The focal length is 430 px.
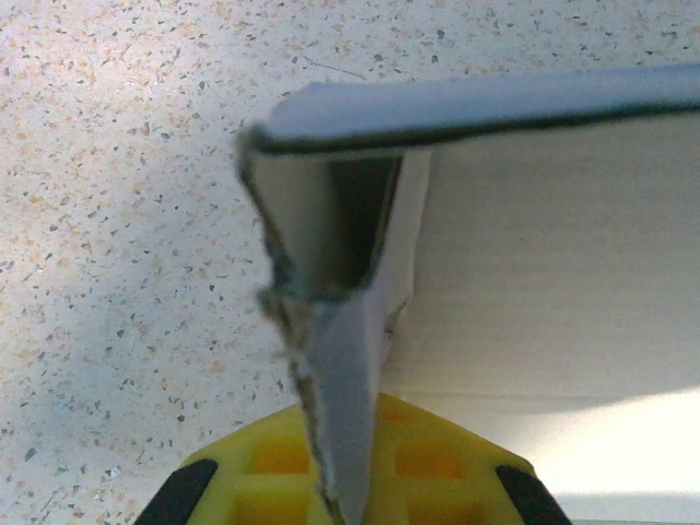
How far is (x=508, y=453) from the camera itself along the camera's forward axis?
6.6 centimetres

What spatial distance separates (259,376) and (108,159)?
107 mm

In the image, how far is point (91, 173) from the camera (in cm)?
16.9

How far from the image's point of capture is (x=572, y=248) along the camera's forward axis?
0.13 meters

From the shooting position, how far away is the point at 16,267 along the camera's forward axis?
16.2 cm

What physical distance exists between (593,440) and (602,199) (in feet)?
0.24

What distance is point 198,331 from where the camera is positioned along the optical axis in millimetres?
150

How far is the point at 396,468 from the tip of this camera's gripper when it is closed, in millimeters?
23

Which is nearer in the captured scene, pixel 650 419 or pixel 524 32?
pixel 650 419

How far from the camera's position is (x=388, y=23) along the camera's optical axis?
0.17 meters

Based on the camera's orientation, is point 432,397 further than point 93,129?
No

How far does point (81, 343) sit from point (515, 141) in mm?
163

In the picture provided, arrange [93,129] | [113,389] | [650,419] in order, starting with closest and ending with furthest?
[650,419] → [113,389] → [93,129]

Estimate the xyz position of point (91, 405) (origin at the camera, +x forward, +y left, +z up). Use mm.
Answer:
(147, 90, -50)

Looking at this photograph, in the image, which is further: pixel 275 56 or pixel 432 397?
pixel 275 56

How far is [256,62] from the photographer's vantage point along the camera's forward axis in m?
0.17

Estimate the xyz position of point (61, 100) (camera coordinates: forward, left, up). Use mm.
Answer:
(179, 122, 69)

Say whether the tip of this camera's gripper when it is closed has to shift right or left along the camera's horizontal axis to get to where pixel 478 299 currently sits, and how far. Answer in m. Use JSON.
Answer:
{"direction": "right", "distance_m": 0.038}

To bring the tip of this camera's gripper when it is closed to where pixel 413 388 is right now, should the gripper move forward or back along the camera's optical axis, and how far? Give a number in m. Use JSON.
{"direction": "forward", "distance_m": 0.044}

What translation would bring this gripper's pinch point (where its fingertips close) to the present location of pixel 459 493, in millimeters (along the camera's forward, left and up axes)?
(-36, -14, 3)

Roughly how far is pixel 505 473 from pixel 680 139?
0.12 m

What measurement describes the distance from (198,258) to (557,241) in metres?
0.12

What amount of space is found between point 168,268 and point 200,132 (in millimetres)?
56

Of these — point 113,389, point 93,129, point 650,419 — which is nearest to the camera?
point 650,419

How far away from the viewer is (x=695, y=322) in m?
0.12

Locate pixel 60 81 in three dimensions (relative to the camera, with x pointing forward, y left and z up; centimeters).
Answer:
(18.1, 12.4, 7.8)

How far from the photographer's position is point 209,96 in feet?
0.57
